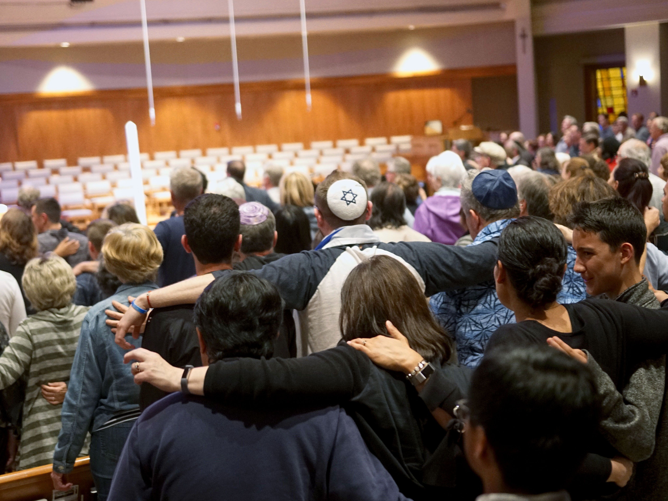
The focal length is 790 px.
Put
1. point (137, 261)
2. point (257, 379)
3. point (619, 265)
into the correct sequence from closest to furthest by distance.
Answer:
1. point (257, 379)
2. point (619, 265)
3. point (137, 261)

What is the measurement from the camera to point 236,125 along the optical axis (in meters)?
19.2

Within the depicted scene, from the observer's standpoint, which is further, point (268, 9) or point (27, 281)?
point (268, 9)

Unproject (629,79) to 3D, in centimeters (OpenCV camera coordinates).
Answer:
(618, -357, 1659)

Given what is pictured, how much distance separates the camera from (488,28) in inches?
732

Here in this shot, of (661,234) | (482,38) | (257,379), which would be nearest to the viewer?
(257,379)

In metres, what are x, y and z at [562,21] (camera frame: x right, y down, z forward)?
(4.96, -4.96, 17.25)

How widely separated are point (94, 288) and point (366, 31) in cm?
1545

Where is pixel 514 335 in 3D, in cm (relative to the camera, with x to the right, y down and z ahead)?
(42, 20, 183)

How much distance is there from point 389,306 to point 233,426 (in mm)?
528

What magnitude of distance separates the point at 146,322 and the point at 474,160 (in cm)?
569

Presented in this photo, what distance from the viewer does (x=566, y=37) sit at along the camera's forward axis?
61.6ft

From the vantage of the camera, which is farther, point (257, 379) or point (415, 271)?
point (415, 271)

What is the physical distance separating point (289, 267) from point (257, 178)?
13.7 m

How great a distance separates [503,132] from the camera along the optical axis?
650 inches

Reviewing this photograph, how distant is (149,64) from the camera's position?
13196 mm

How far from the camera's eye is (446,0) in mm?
17528

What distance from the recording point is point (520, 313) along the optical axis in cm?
198

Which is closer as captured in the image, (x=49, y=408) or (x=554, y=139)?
(x=49, y=408)

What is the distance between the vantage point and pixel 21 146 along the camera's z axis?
692 inches

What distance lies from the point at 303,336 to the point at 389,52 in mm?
17054

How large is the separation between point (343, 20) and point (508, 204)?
1508 cm

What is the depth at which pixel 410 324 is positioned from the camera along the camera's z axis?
6.62ft
